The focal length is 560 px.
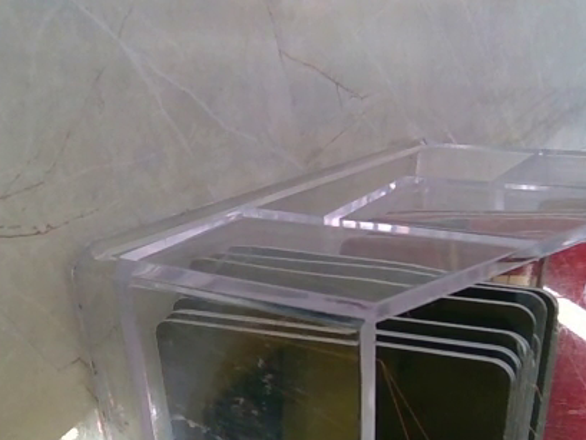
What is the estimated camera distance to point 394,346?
0.08 m

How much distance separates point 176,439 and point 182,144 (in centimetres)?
5.3

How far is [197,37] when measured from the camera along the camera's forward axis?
3.79 inches

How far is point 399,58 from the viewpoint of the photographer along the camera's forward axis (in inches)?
5.32

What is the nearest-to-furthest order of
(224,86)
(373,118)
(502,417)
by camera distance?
(502,417)
(224,86)
(373,118)

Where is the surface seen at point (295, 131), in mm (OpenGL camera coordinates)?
(0, 18, -117)

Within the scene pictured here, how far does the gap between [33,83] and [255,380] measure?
0.05 meters

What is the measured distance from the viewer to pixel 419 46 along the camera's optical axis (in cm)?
14.0

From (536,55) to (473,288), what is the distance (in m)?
0.12

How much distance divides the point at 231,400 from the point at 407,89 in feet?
0.29

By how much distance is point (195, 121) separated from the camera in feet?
0.33

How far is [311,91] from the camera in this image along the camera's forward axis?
0.12m

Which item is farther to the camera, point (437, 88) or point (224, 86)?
point (437, 88)

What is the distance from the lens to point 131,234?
94mm

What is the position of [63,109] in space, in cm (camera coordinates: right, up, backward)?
(-3.4, 1.6, -8.2)

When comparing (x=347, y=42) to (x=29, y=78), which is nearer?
(x=29, y=78)

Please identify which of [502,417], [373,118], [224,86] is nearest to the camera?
[502,417]

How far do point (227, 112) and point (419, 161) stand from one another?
6.1 cm

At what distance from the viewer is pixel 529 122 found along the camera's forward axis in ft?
0.62

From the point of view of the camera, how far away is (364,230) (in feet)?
0.34

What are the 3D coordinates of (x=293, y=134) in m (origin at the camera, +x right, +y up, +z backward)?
(0.000, 0.017, -0.116)
